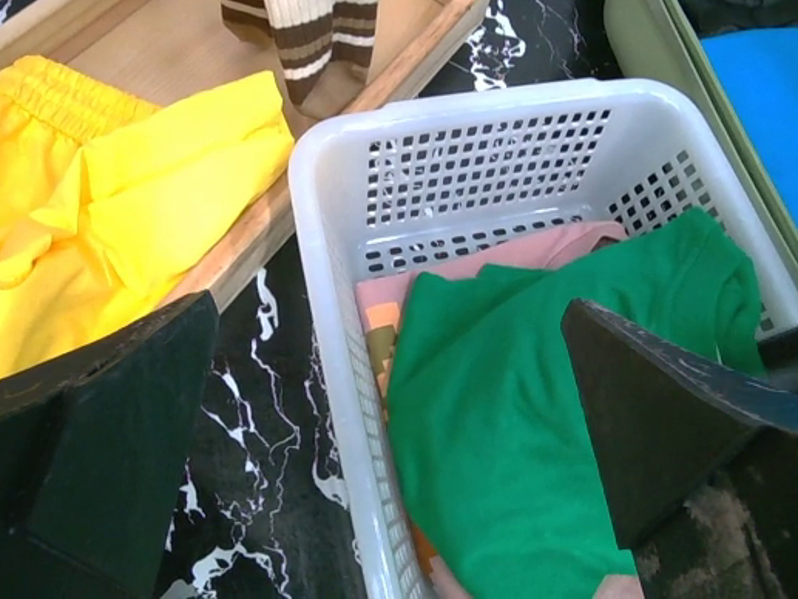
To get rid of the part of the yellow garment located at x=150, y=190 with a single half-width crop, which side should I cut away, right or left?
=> left
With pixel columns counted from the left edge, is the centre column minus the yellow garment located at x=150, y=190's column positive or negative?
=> positive
